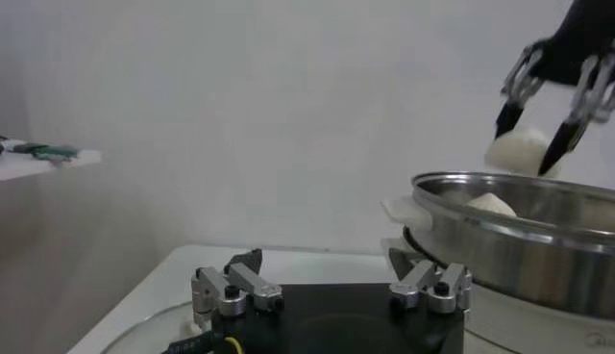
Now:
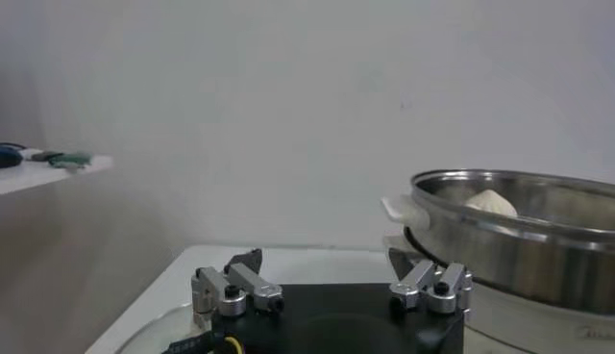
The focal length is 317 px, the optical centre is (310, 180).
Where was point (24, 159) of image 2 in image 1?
[5, 150]
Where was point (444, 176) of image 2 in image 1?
[445, 179]
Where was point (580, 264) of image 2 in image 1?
[587, 266]
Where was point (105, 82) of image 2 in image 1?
[96, 74]
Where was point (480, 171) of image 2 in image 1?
[481, 175]
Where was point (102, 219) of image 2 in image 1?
[89, 216]
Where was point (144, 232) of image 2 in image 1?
[133, 230]
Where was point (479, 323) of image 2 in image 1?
[478, 327]
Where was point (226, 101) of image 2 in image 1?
[221, 97]
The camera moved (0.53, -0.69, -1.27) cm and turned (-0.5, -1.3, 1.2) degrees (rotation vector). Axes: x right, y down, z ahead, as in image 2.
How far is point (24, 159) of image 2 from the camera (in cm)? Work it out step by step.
In image 1: (5, 150)
Lens distortion: small
Without the rotation = (5, 150) rotated by (0.5, 1.3, -1.2) degrees = (18, 154)
Shift in x = 18 - 24 = -6 px, too small to triangulate
Estimated depth ≈ 52.2 cm
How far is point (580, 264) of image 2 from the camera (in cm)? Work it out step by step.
In image 1: (587, 266)
Lens distortion: small
Without the rotation = (587, 266) rotated by (0.5, 1.3, -1.2) degrees = (601, 259)
Shift in x = 601 - 580 = 21 px
Pixels from centre = 601 - 310 = 291 px
Depth = (focal length * move right - pixels from centre * move ahead) / shift = (317 * 0.53 - 291 * (-1.27)) / 21 = (168.01 - (-369.57)) / 21 = 537.58 / 21 = 25.6 cm
